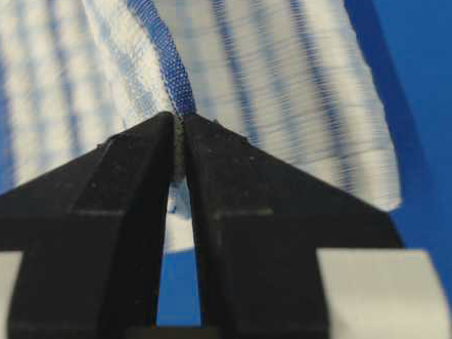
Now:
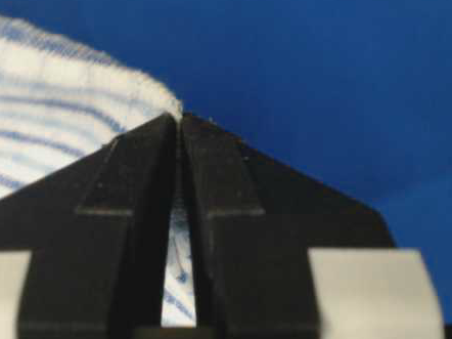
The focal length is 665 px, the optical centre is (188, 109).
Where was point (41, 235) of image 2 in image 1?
on the gripper
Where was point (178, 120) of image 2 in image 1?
on the gripper
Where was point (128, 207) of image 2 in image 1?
on the gripper
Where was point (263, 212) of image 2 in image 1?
on the gripper
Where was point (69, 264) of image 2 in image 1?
on the gripper
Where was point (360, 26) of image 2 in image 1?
out of view
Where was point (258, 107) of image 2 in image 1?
out of view
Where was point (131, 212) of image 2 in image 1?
on the gripper
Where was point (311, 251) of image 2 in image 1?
on the gripper
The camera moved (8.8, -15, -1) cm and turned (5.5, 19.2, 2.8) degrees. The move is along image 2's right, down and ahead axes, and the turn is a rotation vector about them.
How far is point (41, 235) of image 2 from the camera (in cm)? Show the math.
Same point in image 1: it moves with the camera, so can't triangulate
Depth by eye ≈ 8.3 cm
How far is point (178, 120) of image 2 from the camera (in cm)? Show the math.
Same point in image 1: it moves with the camera, so can't triangulate
Depth by eye ≈ 14.6 cm
